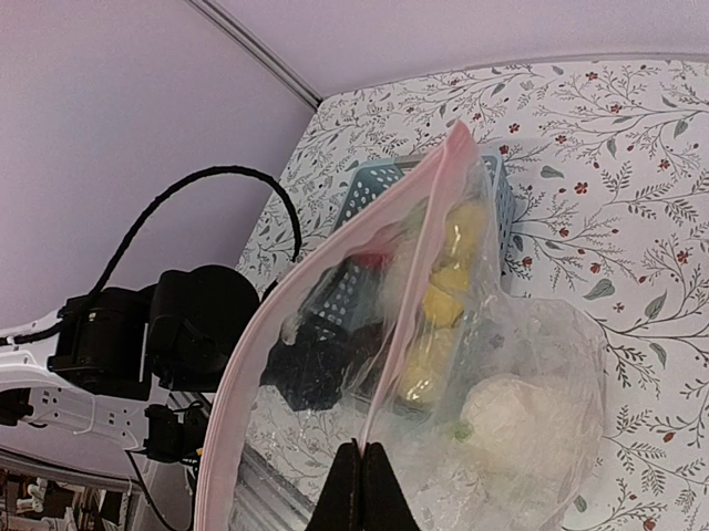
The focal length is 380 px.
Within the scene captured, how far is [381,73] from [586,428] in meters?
0.71

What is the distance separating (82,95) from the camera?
0.52 meters

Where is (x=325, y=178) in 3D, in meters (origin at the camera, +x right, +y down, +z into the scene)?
(-0.058, -0.157, 0.691)

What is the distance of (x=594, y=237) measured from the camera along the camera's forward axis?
0.34m

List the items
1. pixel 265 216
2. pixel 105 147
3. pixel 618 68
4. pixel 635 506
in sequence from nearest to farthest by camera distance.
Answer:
pixel 635 506, pixel 618 68, pixel 105 147, pixel 265 216

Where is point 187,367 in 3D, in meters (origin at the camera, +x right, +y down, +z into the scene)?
(-0.121, 0.075, 0.246)

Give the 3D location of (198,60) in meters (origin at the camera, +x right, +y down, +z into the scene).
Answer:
(-0.333, -0.430, 0.673)

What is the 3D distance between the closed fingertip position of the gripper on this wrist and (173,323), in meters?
0.17

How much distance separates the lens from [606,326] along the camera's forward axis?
0.998 feet

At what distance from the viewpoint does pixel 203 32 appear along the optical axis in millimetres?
664

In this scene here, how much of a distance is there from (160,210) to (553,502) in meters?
0.77

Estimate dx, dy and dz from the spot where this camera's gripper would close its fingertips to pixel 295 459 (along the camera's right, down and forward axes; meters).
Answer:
(-0.085, 0.216, 0.370)

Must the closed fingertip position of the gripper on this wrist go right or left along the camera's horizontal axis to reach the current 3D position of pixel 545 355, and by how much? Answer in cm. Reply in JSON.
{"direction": "right", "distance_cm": 17.2}

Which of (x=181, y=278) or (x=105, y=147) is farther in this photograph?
(x=105, y=147)

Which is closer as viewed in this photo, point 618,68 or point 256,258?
point 618,68

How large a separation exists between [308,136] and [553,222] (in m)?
0.58

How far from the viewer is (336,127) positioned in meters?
0.75

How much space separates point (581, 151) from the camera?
39.1cm

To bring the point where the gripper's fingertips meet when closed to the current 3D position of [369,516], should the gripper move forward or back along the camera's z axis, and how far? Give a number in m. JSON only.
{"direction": "back", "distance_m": 0.032}

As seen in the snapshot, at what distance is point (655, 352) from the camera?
264 mm

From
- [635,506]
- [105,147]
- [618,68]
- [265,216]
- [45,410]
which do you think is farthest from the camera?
[265,216]

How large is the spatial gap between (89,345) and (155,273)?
506mm

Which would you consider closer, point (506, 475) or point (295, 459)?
point (506, 475)

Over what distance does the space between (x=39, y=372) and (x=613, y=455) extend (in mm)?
498

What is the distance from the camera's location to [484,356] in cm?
32.4

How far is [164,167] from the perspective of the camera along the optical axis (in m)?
0.67

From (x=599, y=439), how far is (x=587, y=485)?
0.142 ft
